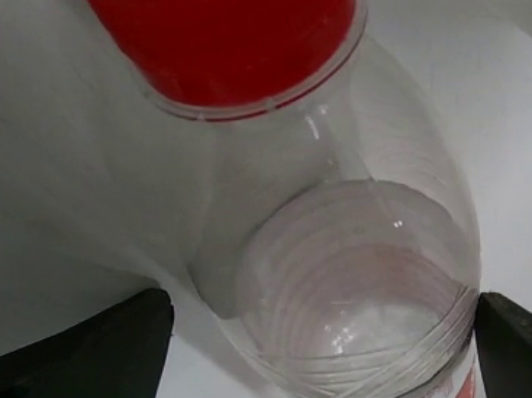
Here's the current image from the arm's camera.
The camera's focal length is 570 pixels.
What lateral offset do the fingertips have to make up to be aligned with the bottle at <337, 261>?
Answer:
Something like 0.5 centimeters right.
The bottle at <337, 261> is how far from the camera?
Answer:
11.7 centimeters.
